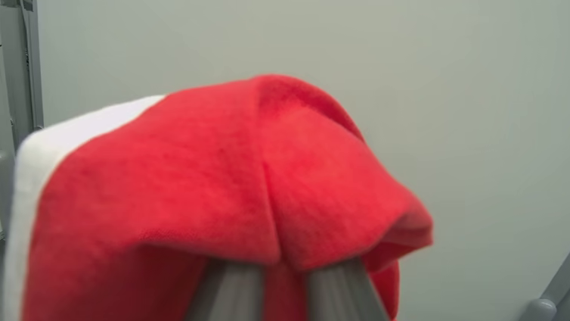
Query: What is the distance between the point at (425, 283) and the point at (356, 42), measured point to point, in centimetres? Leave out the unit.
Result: 42.6
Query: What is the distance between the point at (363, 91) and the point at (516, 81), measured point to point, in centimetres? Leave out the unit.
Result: 20.2
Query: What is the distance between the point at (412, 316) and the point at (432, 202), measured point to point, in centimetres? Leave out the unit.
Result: 23.7
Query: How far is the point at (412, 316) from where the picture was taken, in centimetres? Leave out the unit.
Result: 69.8
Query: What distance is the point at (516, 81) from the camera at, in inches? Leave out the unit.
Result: 19.5
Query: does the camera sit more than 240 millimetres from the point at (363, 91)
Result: yes
